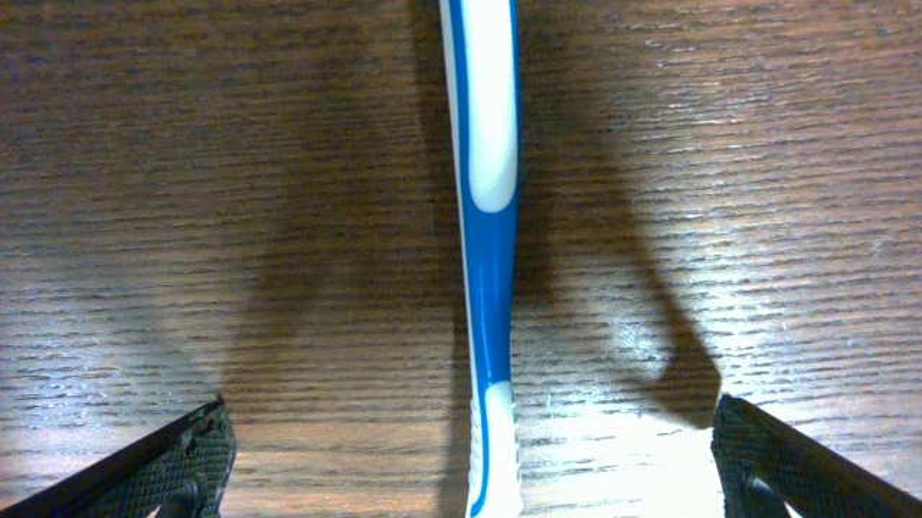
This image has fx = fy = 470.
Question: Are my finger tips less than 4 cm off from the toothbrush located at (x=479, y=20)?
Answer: No.

